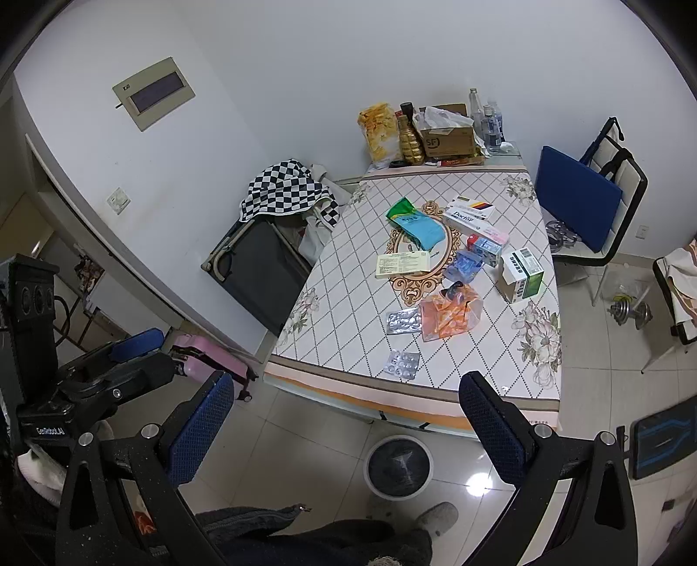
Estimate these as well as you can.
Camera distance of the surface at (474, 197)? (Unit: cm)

78.2

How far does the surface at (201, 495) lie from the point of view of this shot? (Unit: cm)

115.2

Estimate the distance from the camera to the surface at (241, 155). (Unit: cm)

132.6

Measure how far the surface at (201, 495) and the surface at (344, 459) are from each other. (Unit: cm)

101.4

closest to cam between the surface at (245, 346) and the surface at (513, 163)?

surface at (513, 163)

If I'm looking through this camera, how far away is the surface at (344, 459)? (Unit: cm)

111.8

